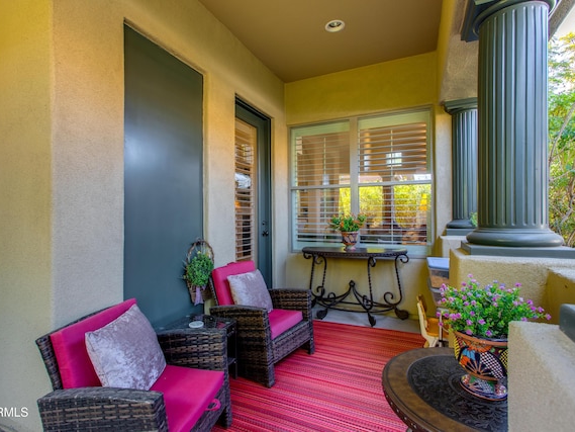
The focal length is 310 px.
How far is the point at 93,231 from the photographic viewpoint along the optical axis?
1.84 meters

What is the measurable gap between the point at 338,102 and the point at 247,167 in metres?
1.64

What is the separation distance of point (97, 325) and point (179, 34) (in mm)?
2317

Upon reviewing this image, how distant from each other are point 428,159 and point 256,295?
9.08ft

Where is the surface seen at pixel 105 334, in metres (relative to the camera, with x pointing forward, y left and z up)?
(1.51, 0.90, -0.58)

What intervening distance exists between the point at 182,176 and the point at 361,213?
8.15ft

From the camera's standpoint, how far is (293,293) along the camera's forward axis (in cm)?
306

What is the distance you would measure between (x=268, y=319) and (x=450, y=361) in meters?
1.36

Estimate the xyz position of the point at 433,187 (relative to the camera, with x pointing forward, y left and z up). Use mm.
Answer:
(3899, -1803, 352)

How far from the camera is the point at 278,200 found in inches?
171

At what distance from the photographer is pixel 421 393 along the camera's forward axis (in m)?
1.18

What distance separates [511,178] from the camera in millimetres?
1584

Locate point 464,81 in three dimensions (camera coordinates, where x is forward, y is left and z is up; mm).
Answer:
(2905, -1629, 1241)

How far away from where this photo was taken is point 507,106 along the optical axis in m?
1.59

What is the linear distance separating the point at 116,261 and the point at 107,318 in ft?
1.29

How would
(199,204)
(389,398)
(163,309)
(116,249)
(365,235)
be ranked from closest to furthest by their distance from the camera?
(389,398) < (116,249) < (163,309) < (199,204) < (365,235)

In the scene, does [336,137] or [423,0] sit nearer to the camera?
[423,0]

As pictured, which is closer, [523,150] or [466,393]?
[466,393]

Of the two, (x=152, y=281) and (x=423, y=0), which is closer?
(x=152, y=281)

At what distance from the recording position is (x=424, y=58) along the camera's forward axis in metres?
3.89

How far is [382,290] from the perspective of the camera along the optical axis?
408 centimetres

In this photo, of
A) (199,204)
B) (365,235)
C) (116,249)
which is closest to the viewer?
(116,249)

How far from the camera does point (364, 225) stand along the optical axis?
4.24 m
